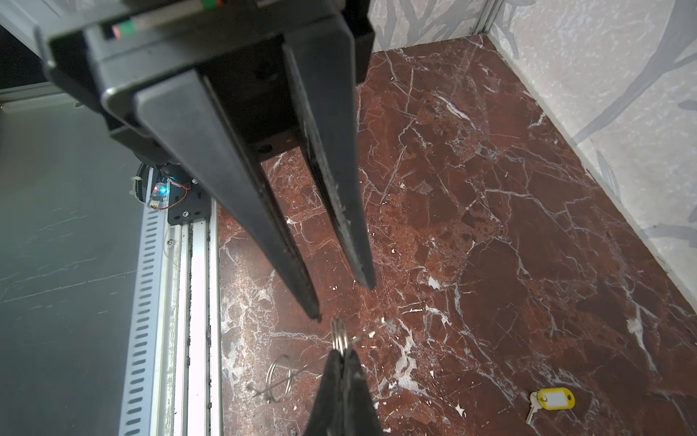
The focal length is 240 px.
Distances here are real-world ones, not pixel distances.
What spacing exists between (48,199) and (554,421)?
0.890m

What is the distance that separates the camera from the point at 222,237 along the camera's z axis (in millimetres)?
430

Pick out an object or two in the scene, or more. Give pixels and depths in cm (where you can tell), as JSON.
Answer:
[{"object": "key", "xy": [534, 406], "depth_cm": 32.6}, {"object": "spare ring", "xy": [278, 377]}, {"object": "keyring", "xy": [338, 335]}]

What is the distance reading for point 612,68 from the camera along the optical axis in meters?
0.444

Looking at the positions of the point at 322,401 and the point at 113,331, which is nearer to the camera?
the point at 322,401

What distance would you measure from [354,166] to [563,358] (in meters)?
0.461

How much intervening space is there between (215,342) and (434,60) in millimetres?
727

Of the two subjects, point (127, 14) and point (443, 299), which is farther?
point (443, 299)

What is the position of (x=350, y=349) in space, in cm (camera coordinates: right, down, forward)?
(0.4, 4.4, 9.0)

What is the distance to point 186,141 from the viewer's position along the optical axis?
6.8 cm

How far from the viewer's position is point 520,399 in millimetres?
331

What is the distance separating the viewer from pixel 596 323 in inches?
14.44

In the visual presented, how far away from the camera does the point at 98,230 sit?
43.6cm

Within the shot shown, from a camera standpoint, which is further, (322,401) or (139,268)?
(139,268)

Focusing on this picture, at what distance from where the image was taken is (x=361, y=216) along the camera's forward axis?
8.2cm

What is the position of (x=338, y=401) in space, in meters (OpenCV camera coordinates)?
(0.000, 0.047, 0.068)

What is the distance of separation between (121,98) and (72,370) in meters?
0.489

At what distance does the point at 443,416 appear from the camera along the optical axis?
0.324m
